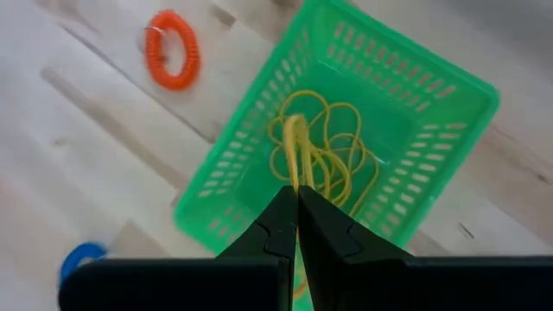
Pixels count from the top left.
Please report the distance between the lens and pixel <551, 212>. Report lengths in inches. A rough figure will do.
Close to 8 inches.
Please report the distance between the lens and pixel <50, 247>. Report lengths in inches. A rough figure will do.
Close to 9 inches.
Please report the distance between the lens and pixel <44, 151>. Report lengths in inches. A rough figure will do.
Close to 9 inches.
Please report the distance between the lens and pixel <263, 112>. Report lengths in inches. A rough figure will do.
Close to 7 inches.
